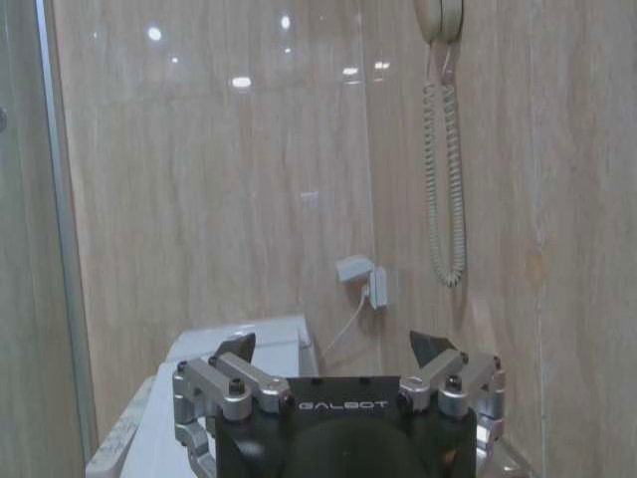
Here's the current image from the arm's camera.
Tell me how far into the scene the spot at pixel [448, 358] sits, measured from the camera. The spot at pixel [448, 358] has a depth from the camera of 15.9 centimetres.
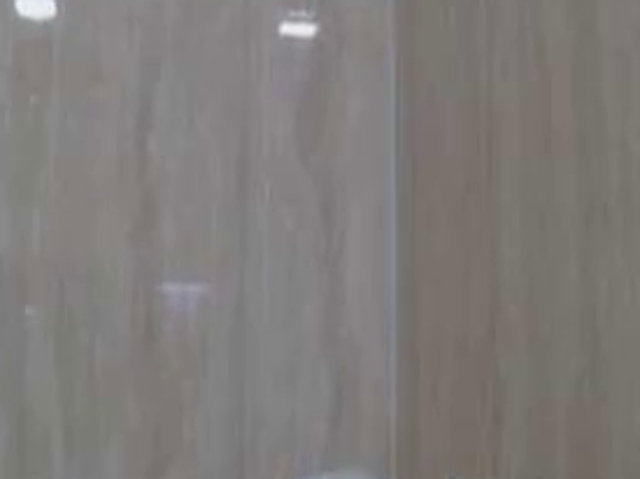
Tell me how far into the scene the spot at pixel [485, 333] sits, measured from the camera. The spot at pixel [485, 333] has a depth from the camera of 70.1 centimetres.
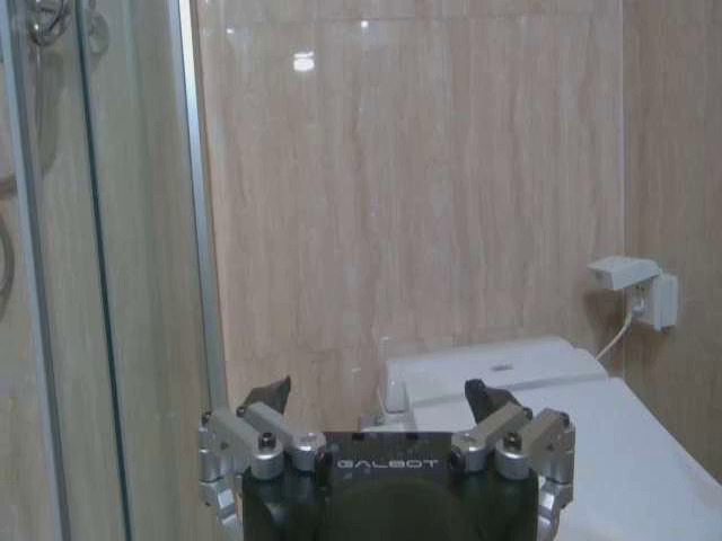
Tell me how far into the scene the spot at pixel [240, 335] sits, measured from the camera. The spot at pixel [240, 335] has a depth from the camera of 87.8 centimetres.
